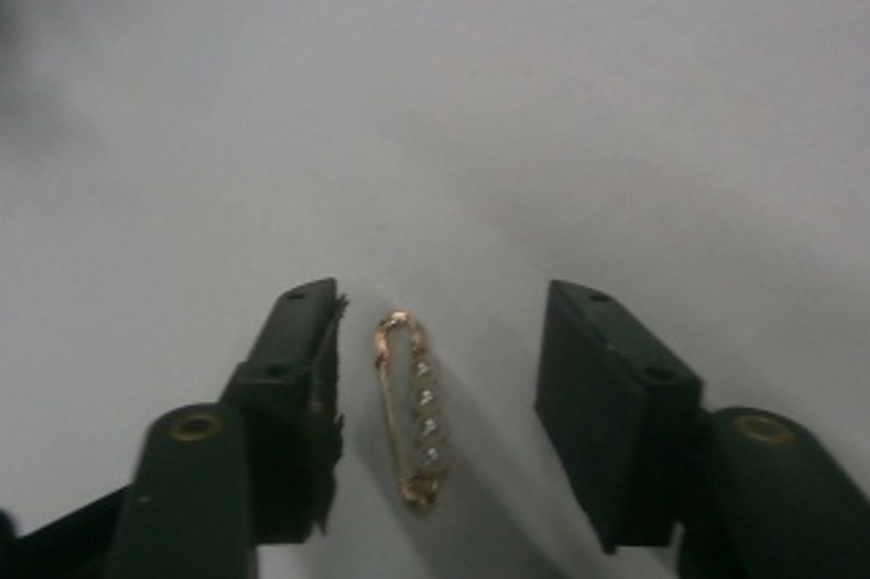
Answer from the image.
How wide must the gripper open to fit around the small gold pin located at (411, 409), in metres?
My estimate is 0.012 m.
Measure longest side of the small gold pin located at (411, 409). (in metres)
Maybe 0.041 m.
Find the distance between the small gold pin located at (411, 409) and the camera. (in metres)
It's about 0.119 m away.
